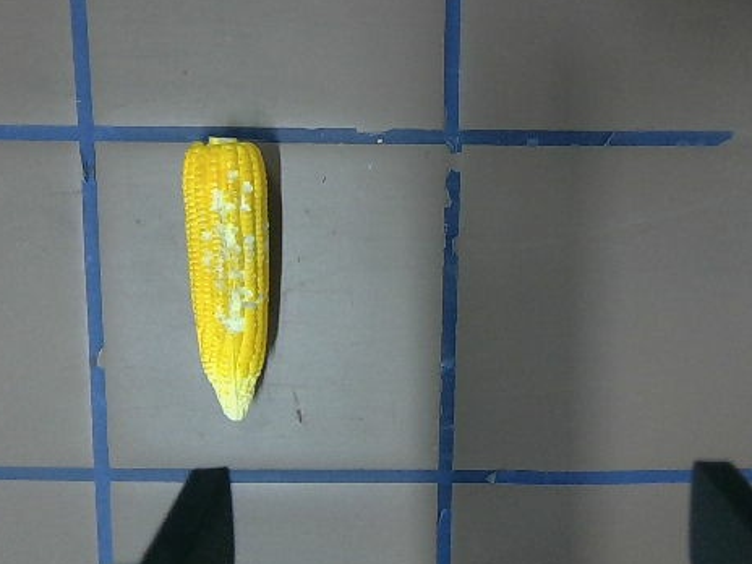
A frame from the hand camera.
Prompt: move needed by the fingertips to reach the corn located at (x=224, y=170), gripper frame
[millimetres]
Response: Left by 117 millimetres, up by 50 millimetres, forward by 294 millimetres

